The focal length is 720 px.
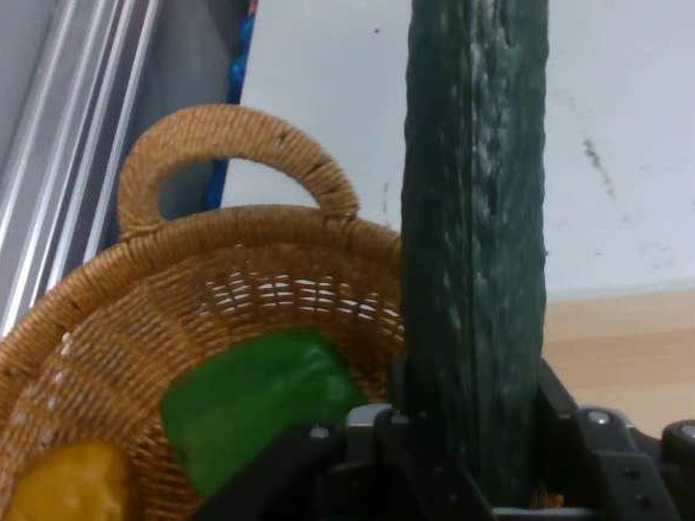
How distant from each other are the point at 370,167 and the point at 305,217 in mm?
123

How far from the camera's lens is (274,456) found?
124mm

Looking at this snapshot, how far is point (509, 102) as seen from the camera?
14.4 centimetres

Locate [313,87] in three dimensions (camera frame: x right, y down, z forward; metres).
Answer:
(-0.021, -0.109, 0.455)

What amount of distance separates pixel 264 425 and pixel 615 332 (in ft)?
0.561

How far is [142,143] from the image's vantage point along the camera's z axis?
0.962ft

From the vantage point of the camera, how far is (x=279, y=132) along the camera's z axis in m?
0.282

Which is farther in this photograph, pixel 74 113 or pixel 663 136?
pixel 74 113

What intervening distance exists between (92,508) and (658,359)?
254 millimetres

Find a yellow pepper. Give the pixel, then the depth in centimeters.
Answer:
(68,507), 29.7 centimeters

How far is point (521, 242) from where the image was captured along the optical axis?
14.7 cm

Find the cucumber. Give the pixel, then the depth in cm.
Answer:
(473,245), 14.4 cm

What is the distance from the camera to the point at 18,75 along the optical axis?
1.600 feet

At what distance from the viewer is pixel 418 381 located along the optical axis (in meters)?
0.152

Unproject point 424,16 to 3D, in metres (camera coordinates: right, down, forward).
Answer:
(0.016, -0.050, 0.149)

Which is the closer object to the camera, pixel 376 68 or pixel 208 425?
pixel 208 425

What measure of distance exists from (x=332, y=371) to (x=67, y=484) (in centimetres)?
12.1

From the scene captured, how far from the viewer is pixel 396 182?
1.356 feet

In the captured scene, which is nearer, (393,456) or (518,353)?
(393,456)
